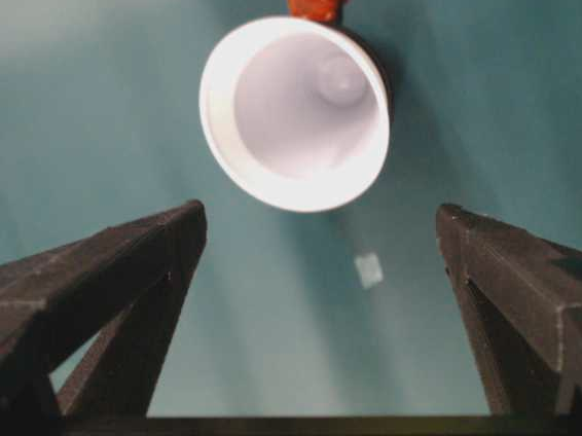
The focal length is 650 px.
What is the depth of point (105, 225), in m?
0.369
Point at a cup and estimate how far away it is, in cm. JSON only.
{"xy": [296, 112], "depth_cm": 32.4}
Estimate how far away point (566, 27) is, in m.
0.327
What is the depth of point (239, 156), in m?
0.283
